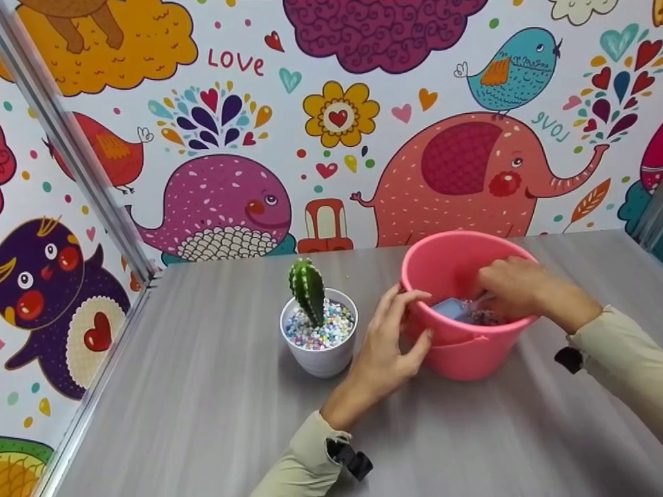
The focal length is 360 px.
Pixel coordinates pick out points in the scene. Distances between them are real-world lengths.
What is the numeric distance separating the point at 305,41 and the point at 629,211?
790mm

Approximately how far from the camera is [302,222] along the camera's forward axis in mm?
838

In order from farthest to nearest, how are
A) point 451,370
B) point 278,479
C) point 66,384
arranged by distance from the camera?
point 66,384
point 451,370
point 278,479

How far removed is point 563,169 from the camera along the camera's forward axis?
0.761 metres

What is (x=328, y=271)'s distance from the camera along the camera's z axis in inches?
33.31

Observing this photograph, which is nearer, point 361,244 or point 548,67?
point 548,67

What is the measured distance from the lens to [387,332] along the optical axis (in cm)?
49.9

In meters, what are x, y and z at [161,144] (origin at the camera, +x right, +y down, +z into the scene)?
(-0.345, -0.209, 0.711)

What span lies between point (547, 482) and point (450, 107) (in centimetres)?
60.8

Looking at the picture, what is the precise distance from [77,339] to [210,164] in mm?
439

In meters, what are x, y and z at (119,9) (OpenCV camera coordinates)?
(-0.341, -0.384, 0.560)

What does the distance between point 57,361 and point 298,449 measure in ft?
1.666

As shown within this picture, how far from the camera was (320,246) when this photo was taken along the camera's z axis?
88.5 cm

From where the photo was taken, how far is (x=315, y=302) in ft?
1.797

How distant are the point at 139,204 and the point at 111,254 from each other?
13.3 centimetres

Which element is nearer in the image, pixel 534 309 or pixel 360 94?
pixel 534 309

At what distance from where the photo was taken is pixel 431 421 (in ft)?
1.882

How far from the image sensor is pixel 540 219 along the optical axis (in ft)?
2.770

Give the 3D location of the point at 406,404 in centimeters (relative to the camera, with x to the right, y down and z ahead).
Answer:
(12.1, 25.2, 59.3)

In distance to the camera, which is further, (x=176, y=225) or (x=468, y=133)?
(x=176, y=225)

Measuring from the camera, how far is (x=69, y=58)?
1.978 feet

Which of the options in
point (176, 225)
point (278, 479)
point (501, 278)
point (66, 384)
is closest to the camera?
point (278, 479)

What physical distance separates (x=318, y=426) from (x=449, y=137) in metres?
0.568
